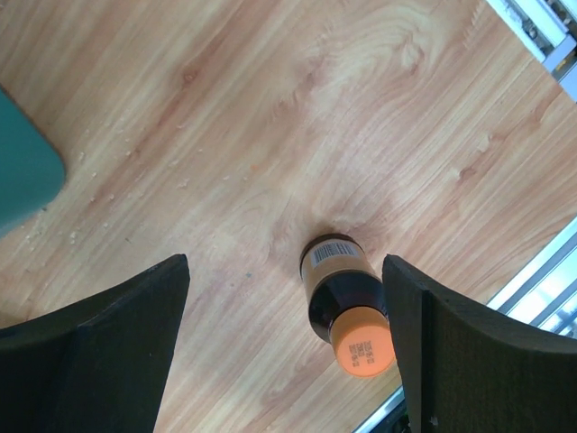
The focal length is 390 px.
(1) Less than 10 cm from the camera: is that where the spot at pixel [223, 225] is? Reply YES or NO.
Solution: NO
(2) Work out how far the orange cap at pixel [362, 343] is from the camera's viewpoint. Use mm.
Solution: 171 mm
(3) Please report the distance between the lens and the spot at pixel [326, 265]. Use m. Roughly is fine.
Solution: 0.22 m
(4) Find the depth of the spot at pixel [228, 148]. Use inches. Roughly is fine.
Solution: 9 in
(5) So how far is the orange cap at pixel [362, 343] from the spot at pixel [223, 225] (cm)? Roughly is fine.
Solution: 12 cm
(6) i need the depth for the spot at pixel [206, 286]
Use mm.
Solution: 267 mm
